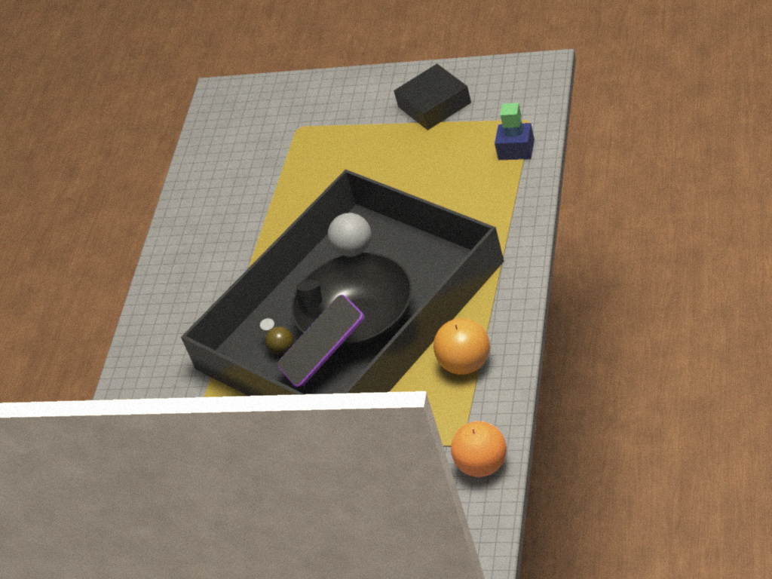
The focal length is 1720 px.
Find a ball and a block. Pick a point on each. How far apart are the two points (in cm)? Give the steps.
Ball: at (349, 234), depth ≈ 258.9 cm
Block: at (514, 145), depth ≈ 275.8 cm
Gap across the image ≈ 30.1 cm
Depth gap = 275.8 − 258.9 = 16.9 cm
Total distance = √(gap across the image² + depth gap²) = √(30.1² + 16.9²) = 34.5 cm
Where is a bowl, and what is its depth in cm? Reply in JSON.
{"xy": [365, 289], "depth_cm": 263.9}
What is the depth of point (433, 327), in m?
2.534
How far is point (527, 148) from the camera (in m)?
2.760
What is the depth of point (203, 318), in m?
2.584
